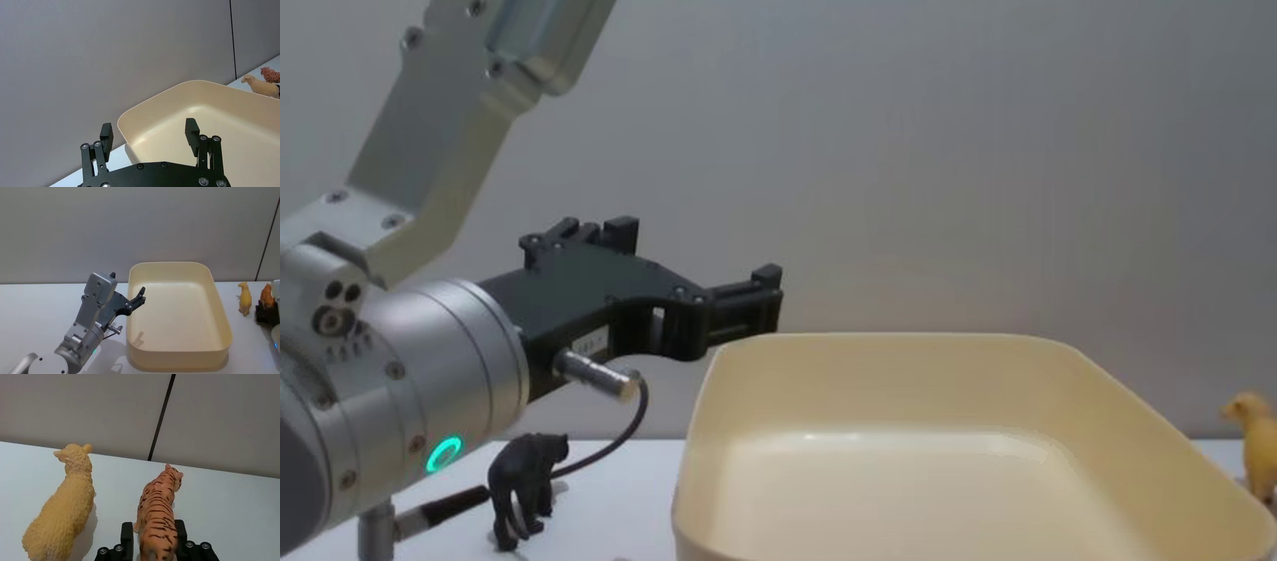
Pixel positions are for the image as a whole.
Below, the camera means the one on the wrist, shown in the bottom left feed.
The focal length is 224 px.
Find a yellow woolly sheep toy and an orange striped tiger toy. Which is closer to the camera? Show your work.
Yellow woolly sheep toy: pixel (66, 507), depth ≈ 13.2 cm
Orange striped tiger toy: pixel (156, 524), depth ≈ 15.3 cm
Depths: 13.2 < 15.3
Answer: yellow woolly sheep toy
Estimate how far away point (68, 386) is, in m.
0.21
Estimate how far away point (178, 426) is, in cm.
25.3
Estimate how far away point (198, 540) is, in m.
0.20
